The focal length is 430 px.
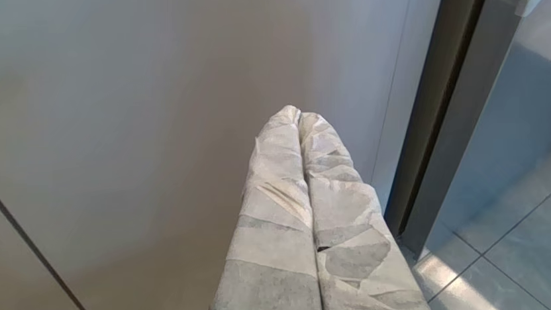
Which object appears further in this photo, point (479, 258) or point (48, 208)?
point (479, 258)

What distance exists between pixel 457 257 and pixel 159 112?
812 millimetres

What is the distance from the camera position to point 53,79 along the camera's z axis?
28.1 cm

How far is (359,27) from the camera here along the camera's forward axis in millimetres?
461

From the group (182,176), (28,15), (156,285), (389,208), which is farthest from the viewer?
(389,208)

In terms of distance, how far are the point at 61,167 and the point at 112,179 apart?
4.8cm

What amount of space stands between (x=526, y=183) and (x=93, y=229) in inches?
41.11

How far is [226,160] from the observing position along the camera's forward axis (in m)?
0.45

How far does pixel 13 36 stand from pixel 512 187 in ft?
3.64

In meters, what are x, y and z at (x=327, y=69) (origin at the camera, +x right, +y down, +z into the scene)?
(0.055, -0.093, 0.469)

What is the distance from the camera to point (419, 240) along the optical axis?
0.89 m

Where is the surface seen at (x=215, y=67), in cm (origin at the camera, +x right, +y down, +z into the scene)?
(-5.2, -7.4, 36.7)

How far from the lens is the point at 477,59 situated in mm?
582

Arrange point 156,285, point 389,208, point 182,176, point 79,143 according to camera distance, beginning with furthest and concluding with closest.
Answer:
point 389,208 > point 156,285 > point 182,176 > point 79,143

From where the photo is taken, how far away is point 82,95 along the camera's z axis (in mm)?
301

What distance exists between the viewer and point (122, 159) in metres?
0.36

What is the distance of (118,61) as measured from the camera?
0.999 ft

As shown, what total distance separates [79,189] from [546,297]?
929 mm

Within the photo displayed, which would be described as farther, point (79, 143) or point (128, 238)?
point (128, 238)

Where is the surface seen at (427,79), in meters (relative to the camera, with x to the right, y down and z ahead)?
(0.224, -0.112, 0.648)

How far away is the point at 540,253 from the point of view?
0.96 m

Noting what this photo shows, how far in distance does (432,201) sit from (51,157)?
0.66 m

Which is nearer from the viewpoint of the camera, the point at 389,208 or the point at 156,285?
the point at 156,285
